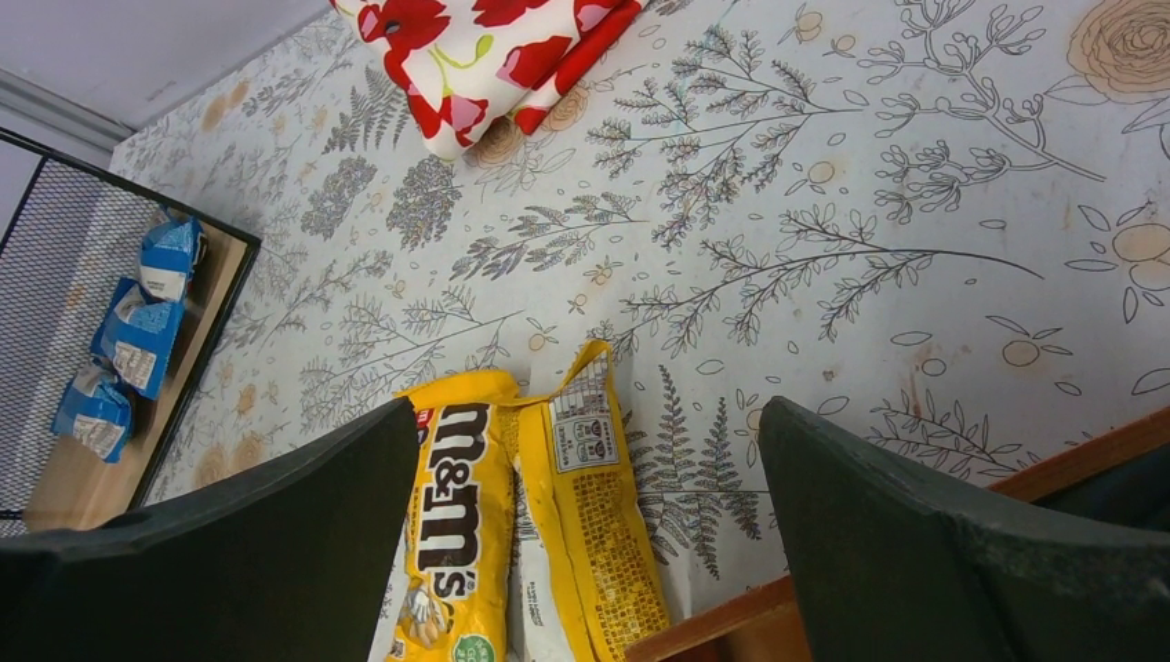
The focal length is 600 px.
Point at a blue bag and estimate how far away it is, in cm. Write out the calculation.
Position in the image: (91, 419)
Edges: (81, 442), (116, 379)
Size in pixels = sqrt((116 - 81)^2 + (442 - 379)^2) = 72 px
Actual size: about 4.7 cm
Depth = focal length * actual size / size in pixels = 600 * 4.7 / 72 = 39.2 cm
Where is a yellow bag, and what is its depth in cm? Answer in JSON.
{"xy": [449, 630], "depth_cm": 22.2}
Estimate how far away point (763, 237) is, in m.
0.223
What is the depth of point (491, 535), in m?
0.233
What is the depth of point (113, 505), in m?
0.410
